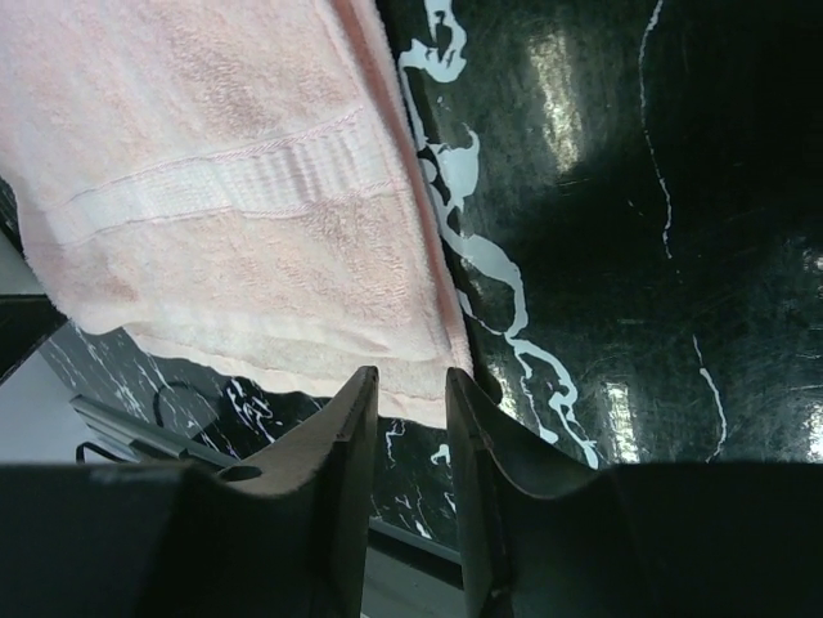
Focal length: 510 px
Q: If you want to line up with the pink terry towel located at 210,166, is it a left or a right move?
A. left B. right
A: A
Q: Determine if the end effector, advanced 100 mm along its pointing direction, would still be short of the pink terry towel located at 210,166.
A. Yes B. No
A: B
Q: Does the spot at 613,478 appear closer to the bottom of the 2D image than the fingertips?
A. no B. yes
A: B
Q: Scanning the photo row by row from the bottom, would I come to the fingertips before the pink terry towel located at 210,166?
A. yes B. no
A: A
